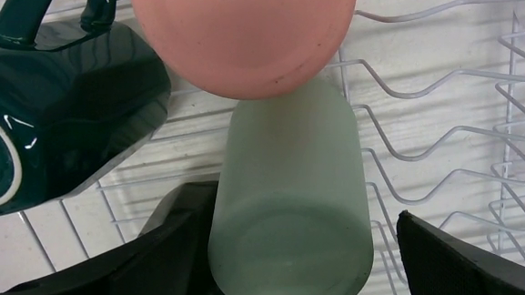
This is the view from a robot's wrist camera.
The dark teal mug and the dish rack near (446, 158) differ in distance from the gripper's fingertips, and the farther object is the dish rack.
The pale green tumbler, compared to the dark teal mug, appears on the right side in the image.
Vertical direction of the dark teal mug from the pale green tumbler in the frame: up
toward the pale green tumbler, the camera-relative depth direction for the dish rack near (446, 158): closer
